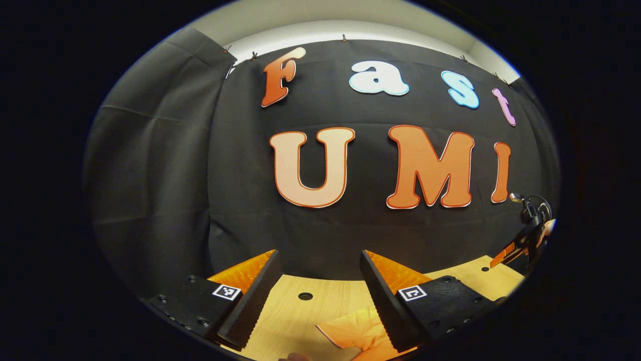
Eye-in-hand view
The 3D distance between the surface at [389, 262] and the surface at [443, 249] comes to 24.8 inches.
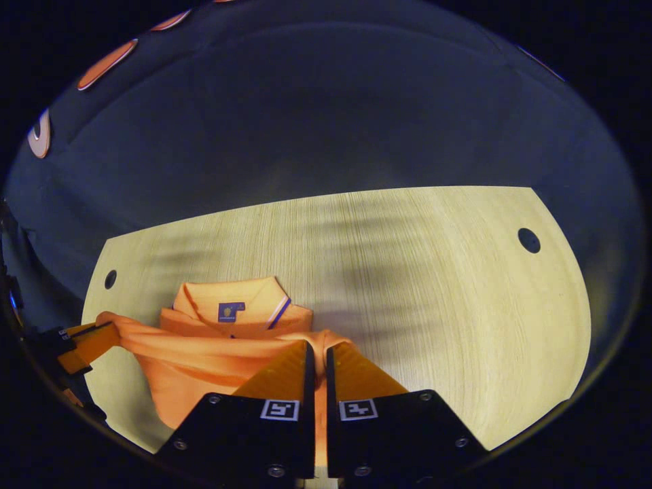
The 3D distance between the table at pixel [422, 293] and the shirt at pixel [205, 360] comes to 10.0 inches.
